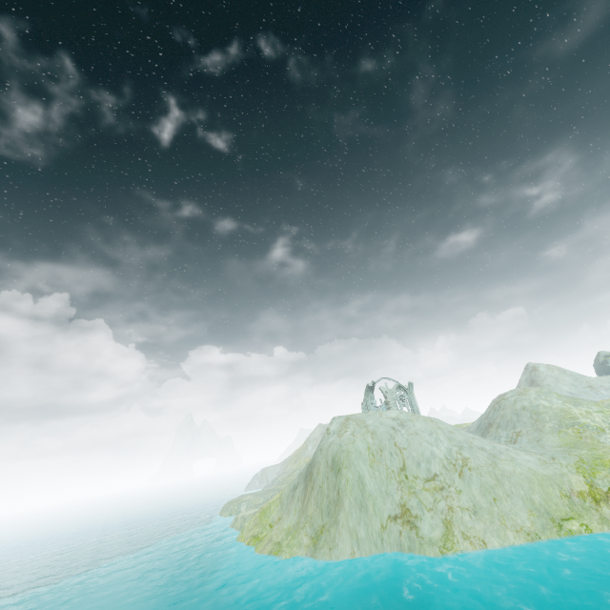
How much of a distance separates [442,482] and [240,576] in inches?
652

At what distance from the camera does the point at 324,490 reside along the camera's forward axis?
926 inches

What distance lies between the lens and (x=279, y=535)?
24734 mm

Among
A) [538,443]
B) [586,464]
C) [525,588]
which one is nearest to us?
[525,588]

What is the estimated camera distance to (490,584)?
15.1m

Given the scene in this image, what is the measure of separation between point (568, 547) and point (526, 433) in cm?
1012

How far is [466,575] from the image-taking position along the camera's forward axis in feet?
51.6

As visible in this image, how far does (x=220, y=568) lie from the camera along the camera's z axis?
26.4 metres

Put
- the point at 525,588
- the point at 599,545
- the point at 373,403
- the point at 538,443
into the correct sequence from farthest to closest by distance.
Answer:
the point at 373,403 → the point at 538,443 → the point at 599,545 → the point at 525,588

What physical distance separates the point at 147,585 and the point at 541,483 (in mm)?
35488

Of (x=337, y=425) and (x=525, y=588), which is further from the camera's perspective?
(x=337, y=425)

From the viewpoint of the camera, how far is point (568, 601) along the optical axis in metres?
13.5

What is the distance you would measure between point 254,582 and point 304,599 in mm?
4586

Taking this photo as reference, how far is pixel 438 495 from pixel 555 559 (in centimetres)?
605

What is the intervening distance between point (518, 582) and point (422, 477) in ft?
22.8

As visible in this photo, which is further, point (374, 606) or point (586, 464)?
point (586, 464)

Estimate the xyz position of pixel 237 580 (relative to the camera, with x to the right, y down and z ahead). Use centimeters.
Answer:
(-500, 2054, 2270)

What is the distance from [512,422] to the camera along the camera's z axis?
26.3 m

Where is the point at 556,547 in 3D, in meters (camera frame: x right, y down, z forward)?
(13.12, 12.67, 15.93)

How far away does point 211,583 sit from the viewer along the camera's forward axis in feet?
82.7

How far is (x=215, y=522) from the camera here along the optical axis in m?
45.8

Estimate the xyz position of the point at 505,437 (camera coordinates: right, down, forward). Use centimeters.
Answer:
(1697, 1117, 2580)

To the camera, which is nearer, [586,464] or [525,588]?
[525,588]
